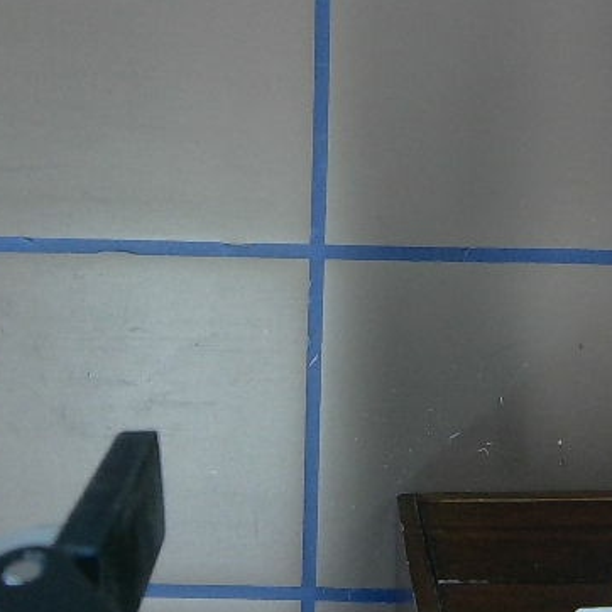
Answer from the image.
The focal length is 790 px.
> Along the gripper's axis, how far is the drawer located at (531, 551) ahead of the jaws, in m? Round it. Number only.
0.26
> How far to the left or right of where the gripper is pointing is the drawer located at (531, 551), in m? Round it.
right: 0.09
